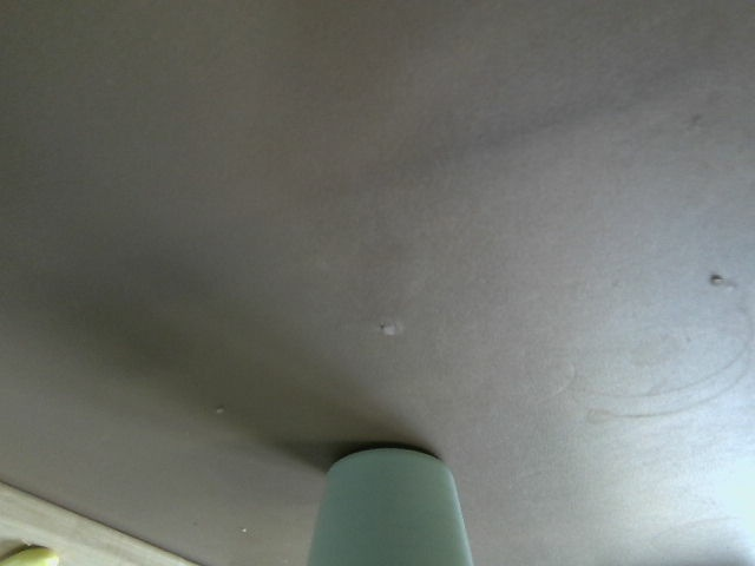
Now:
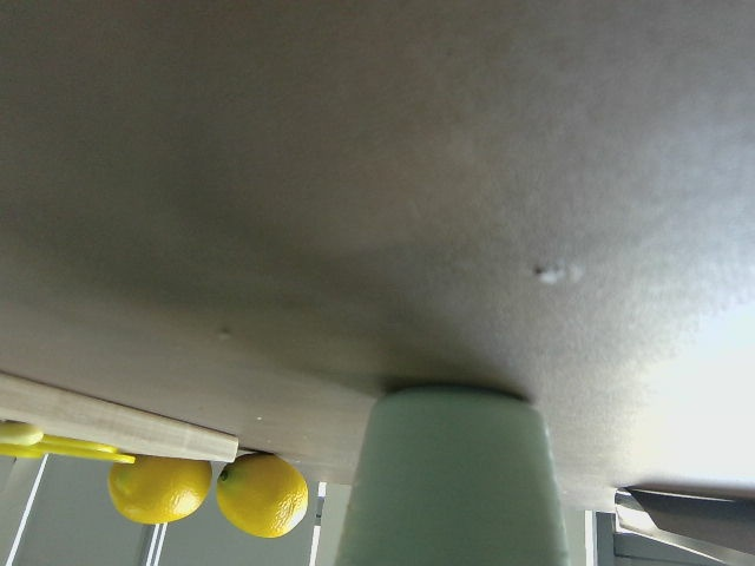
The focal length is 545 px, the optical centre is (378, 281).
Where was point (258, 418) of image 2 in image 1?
[245, 531]
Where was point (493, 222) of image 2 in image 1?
[347, 297]
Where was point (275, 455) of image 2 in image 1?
out of view
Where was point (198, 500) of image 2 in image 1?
out of view
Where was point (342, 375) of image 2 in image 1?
[302, 449]
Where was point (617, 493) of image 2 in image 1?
out of view
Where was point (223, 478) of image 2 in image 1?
out of view
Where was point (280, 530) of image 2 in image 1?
out of view
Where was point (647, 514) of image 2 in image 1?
out of view
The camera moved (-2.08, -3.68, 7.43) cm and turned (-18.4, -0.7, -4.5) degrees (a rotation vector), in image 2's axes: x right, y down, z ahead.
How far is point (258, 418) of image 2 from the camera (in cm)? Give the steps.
Match in image 1: (245, 531)
Lens distortion: small
With the camera's turn undone = (245, 531) rotated by (18.4, 0.7, 4.5) degrees = (252, 331)
Shift in y = 331 - 418 = -87 px
Pixels from centre = 331 - 281 = 50 px
Depth = (focal length × move down - pixels from centre × move ahead) / shift = (545 × (-3.68) - 50 × 7.43) / (-87) = (-2005.6 - 371.5) / (-87) = -2377.1 / (-87) = 27.3 cm
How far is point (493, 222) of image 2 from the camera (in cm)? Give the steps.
Match in image 1: (347, 297)
Lens distortion: small
With the camera's turn undone = (347, 297) rotated by (18.4, 0.7, 4.5) degrees = (358, 115)
Shift in x = 358 - 493 = -135 px
Pixels from centre = 358 - 378 = -20 px
Depth = (focal length × move right - pixels from centre × move ahead) / shift = (545 × (-2.08) - (-20) × 7.43) / (-135) = (-1133.6 - (-148.6)) / (-135) = -985 / (-135) = 7.3 cm
